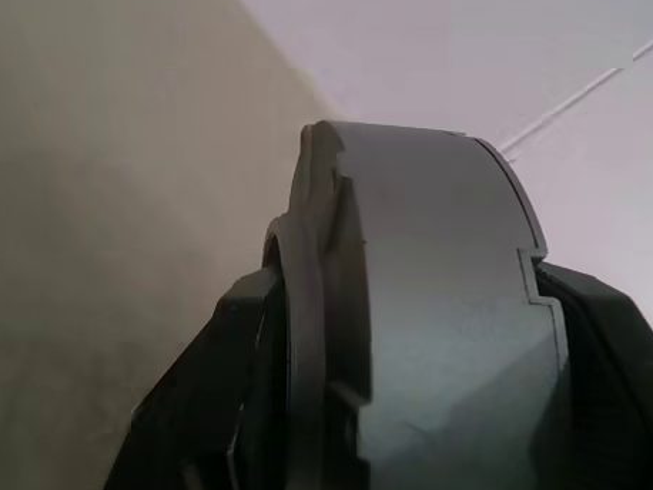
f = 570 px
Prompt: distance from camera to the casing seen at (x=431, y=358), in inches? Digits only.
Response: 2.7

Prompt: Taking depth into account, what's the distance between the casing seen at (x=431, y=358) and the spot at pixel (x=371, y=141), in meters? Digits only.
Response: 0.038

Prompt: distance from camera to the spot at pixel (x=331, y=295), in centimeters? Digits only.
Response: 7.9

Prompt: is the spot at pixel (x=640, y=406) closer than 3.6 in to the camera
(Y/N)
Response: Y

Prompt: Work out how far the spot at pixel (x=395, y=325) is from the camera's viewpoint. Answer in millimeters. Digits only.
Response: 69

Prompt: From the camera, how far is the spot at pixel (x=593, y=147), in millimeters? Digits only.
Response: 617

